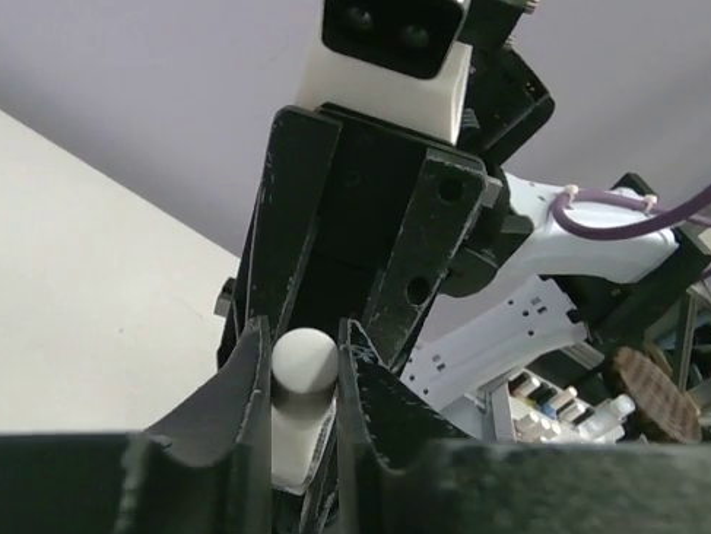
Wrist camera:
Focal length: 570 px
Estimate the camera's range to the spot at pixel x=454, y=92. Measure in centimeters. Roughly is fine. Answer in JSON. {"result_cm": 19}
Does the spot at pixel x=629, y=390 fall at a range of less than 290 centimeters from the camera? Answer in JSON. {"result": true}
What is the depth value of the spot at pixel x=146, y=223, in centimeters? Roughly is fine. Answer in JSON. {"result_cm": 75}
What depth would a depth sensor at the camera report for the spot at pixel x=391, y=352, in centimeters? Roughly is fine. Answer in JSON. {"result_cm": 19}
